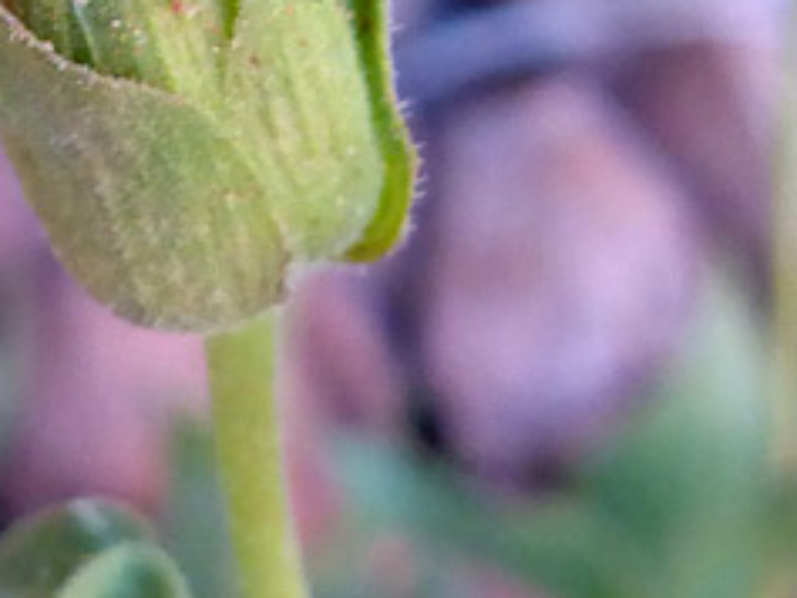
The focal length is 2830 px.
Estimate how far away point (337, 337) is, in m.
0.117
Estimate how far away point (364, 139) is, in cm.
4.5
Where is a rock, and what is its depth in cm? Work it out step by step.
Position in the image: (549, 277)
Endpoints: (522, 478), (573, 82)
Apparent size = sqrt((573 - 522)**2 + (478 - 82)**2) = 399 px
Physical size ~ 1.7 cm
Depth = focal length * physical size / apparent size = 2830 * 1.7 / 399 = 12.1 cm
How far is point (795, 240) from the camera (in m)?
0.090
